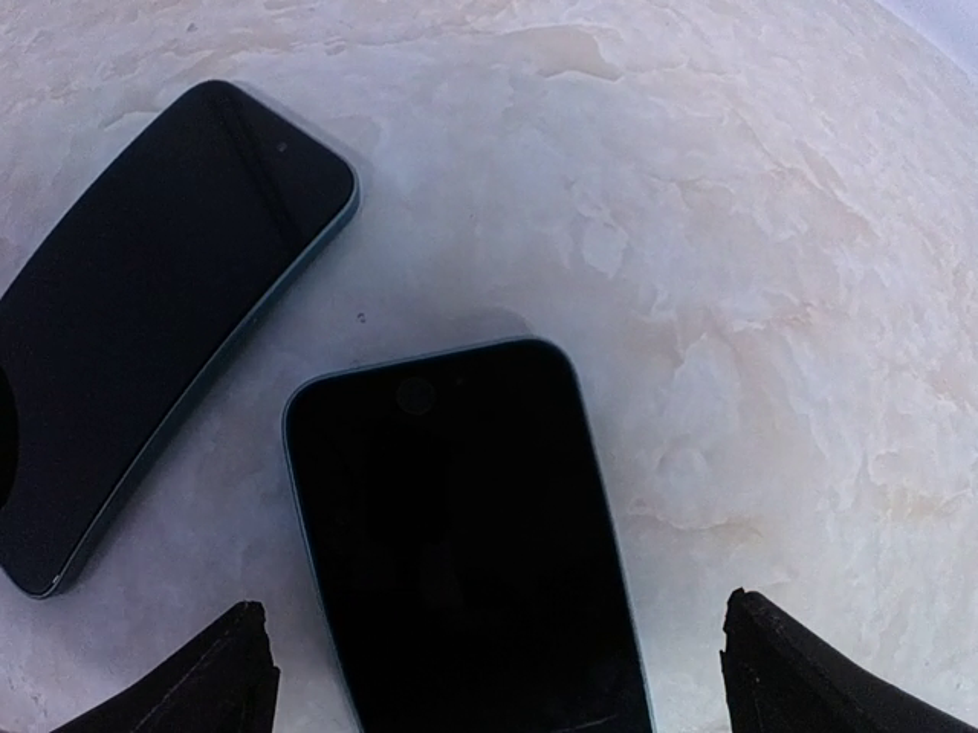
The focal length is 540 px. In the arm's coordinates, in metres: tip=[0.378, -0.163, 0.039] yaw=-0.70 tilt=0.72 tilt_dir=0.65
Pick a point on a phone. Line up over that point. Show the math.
Phone: pixel (460, 535)
Where the gripper would land: (479, 613)
Error right in the image: about -0.004 m
Error up in the image: about 0.019 m
Image right, in the arm's axes = (cos(yaw), sin(yaw)) = (cos(-0.70), sin(-0.70)) = (0.765, -0.644)
Image up, in the arm's axes = (-sin(yaw), cos(yaw)) = (0.644, 0.765)
Move = error right * image right + error up * image up = -0.004 * (0.765, -0.644) + 0.019 * (0.644, 0.765) = (0.009, 0.017) m
Target = tip + move = (0.378, -0.163) + (0.009, 0.017) = (0.387, -0.146) m
Length of the move = sqrt(0.009^2 + 0.017^2) = 0.019 m
Lined up before the move (within 0.02 m)? 0.019 < 0.02, so yes
